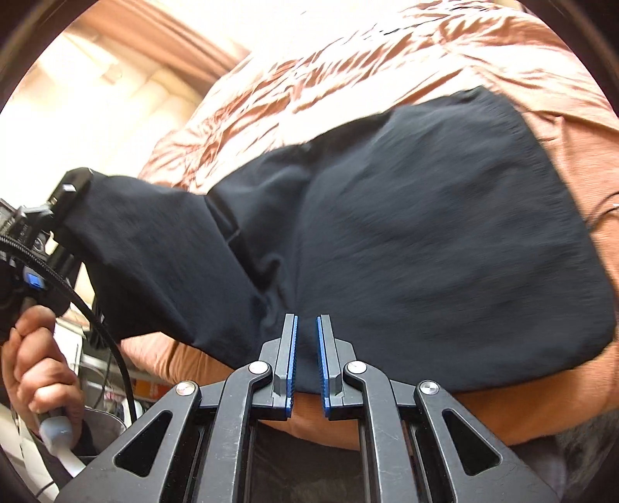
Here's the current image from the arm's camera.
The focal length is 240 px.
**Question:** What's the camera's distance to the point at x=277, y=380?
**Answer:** 2.9 in

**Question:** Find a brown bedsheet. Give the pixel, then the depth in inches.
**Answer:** x=348, y=70, 14.9 in

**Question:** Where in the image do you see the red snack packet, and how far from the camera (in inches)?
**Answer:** There isn't a red snack packet in this view.

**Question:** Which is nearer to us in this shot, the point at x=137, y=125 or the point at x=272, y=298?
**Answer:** the point at x=272, y=298

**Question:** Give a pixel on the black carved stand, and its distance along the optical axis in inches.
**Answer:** There isn't a black carved stand in this view.

